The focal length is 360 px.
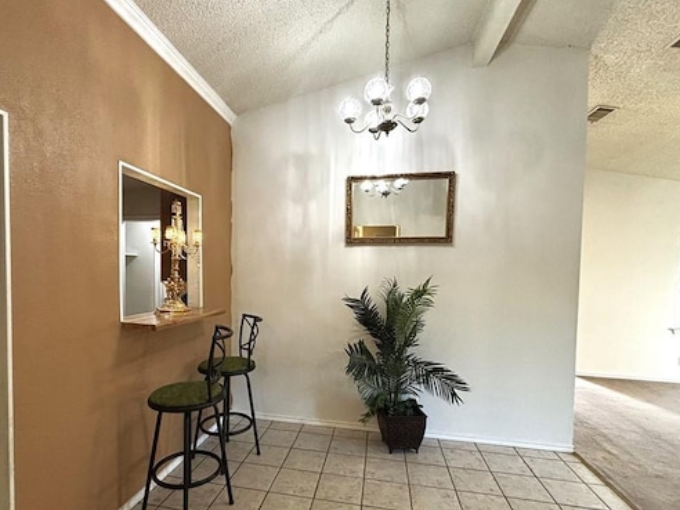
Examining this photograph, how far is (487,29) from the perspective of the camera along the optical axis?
2966 mm

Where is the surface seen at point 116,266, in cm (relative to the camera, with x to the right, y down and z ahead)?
(-126, 7, 191)

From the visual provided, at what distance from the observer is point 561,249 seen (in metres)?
3.19

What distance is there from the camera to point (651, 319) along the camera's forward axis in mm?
5572

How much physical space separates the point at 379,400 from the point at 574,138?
264 cm

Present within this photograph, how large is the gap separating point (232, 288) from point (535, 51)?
3.33 m

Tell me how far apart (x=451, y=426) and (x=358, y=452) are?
913 millimetres

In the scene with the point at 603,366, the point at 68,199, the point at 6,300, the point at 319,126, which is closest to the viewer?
the point at 6,300

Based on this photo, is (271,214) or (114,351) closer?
(114,351)

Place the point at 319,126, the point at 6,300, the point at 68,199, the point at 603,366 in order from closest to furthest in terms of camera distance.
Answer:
the point at 6,300
the point at 68,199
the point at 319,126
the point at 603,366

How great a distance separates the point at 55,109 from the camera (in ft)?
5.15

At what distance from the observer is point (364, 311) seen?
3143 millimetres

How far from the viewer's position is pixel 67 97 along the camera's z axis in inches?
64.1

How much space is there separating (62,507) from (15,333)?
882 mm

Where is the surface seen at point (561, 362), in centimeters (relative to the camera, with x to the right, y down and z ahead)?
(182, 91, 315)

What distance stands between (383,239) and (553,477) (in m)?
2.20

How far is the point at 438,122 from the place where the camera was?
11.0ft

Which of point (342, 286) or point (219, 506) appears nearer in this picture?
point (219, 506)

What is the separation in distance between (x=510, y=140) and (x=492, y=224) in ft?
2.32

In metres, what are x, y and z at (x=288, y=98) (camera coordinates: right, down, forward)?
(-0.52, -1.47, 3.52)

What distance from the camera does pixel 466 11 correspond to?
2.92 m

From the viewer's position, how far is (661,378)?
5.51 metres
